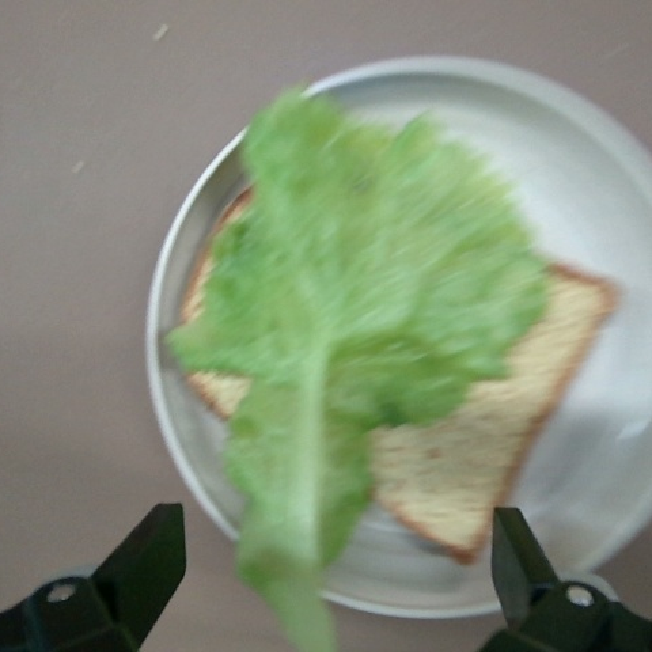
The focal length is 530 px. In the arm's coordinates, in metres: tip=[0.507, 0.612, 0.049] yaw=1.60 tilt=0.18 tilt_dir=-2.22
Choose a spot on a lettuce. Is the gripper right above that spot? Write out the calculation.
Lettuce: at (376, 284)
Where the gripper would land: (354, 498)
Gap right in the image ≈ 0.010 m
Gap up in the image ≈ 0.074 m
Image right, in the arm's axes = (cos(yaw), sin(yaw)) = (cos(1.60), sin(1.60)) = (-0.029, 1.000)
Image up, in the arm's axes = (-sin(yaw), cos(yaw)) = (-1.000, -0.029)
Move = gap right × image right + gap up × image up = 0.010 × (-0.029, 1.000) + 0.074 × (-1.000, -0.029) = (-0.074, 0.008) m
New position = tip + move = (0.507, 0.612) + (-0.074, 0.008) = (0.433, 0.620) m
Length of the move = √((-0.074)² + 0.008²) = 0.074 m
Lined up (within 0.02 m)? 0.074 ≥ 0.02, so no
